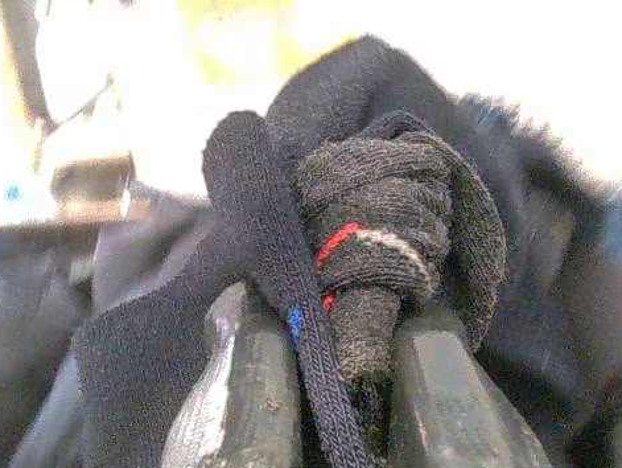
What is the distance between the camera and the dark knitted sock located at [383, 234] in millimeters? Depth: 83 mm.
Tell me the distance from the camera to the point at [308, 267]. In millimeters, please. Close to 81 mm.
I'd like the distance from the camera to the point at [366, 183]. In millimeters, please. The depth is 91 mm.
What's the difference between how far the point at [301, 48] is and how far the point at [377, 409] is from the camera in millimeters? Around 171 mm, I think.
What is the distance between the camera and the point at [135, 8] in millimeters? Its depth is about 248 mm.
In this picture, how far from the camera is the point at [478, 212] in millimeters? About 99 mm from the camera.
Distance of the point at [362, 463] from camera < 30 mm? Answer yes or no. No
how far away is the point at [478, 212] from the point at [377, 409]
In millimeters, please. It comes to 43 mm.
